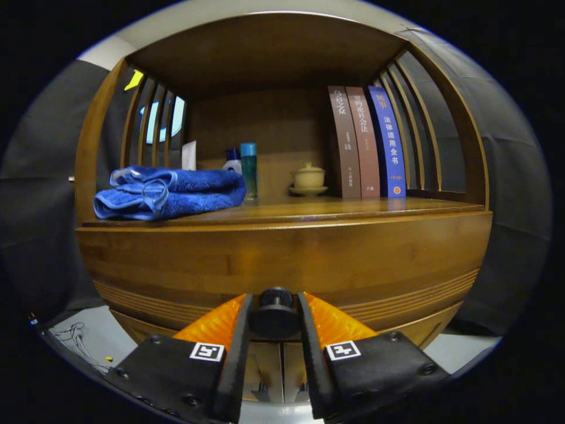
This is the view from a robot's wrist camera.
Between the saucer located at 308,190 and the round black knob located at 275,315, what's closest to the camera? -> the round black knob
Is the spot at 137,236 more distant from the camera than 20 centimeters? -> no
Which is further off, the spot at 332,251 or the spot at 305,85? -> the spot at 305,85
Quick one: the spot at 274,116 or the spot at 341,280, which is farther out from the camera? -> the spot at 274,116
